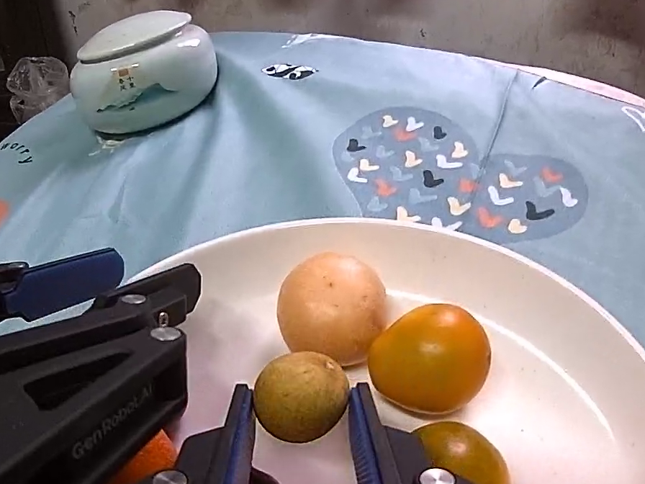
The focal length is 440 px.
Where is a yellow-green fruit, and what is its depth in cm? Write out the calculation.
Location: (304, 388)
Opposite edges: (254, 397), (348, 397)
Span in the image = 348 - 254 = 94 px
Actual span ≈ 2.4 cm
Distance from the camera = focal length × actual span / span in the image = 440 × 2.4 / 94 = 11.2 cm
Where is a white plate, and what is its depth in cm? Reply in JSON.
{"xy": [584, 418], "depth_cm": 13.7}
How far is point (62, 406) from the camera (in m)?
0.064
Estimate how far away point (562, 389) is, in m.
0.146
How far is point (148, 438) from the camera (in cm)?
8.5
